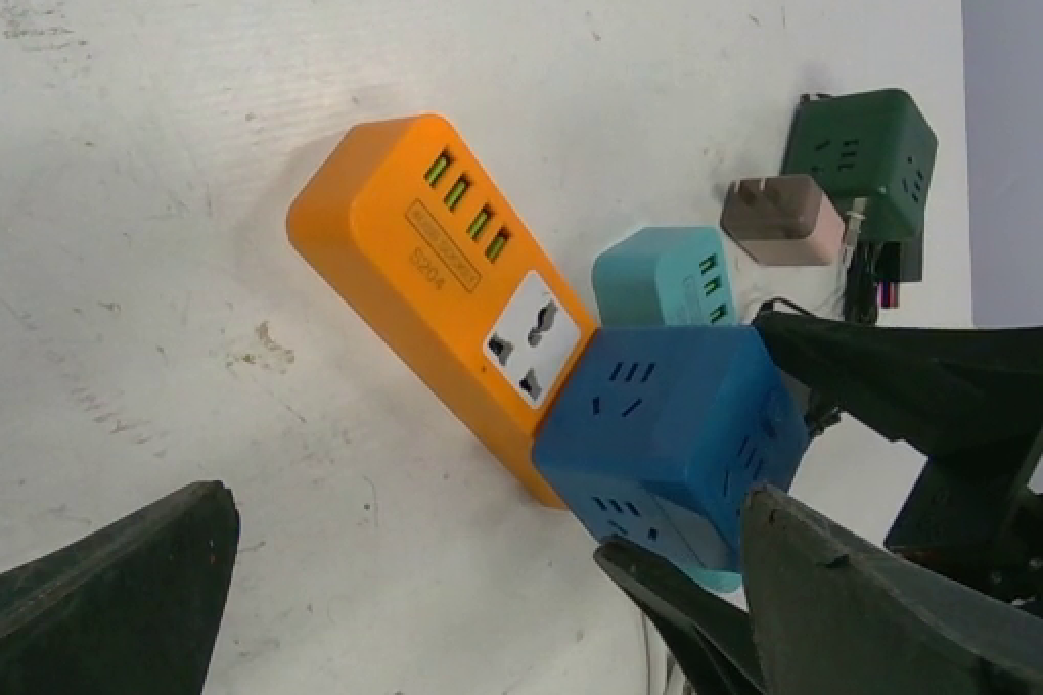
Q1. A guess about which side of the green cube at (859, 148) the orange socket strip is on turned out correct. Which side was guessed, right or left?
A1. left

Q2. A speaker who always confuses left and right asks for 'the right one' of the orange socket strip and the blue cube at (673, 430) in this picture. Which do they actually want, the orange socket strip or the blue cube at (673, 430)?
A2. the orange socket strip

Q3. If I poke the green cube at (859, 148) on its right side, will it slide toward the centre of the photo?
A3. yes

